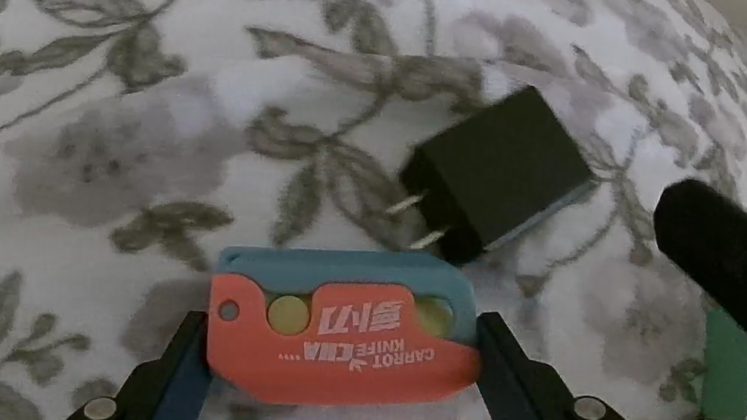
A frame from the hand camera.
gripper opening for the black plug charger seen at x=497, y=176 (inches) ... 1.5
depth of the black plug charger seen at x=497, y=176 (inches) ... 5.1
